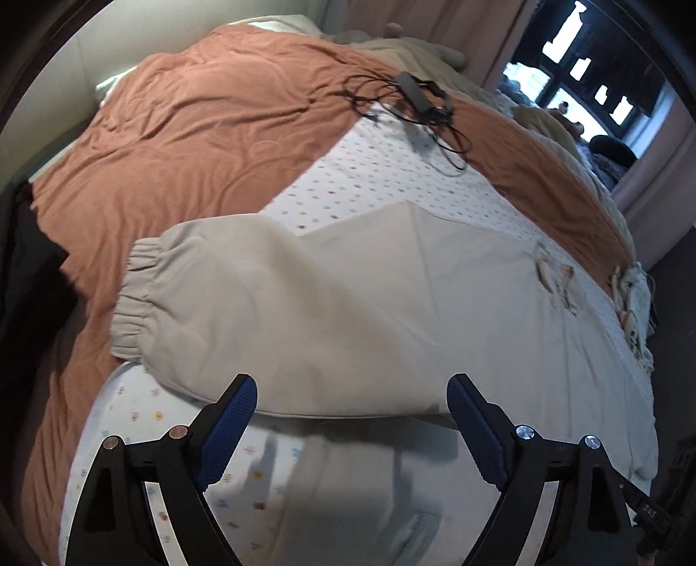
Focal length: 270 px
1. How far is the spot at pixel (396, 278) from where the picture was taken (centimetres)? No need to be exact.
about 29 cm
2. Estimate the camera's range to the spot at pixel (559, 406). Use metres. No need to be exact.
about 0.27 m
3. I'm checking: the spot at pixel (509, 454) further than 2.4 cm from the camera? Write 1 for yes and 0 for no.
1
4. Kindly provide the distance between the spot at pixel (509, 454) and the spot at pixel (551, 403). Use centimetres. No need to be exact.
about 33 cm
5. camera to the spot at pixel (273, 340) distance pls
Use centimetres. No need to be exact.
about 19 cm
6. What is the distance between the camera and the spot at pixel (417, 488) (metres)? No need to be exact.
about 0.18 m
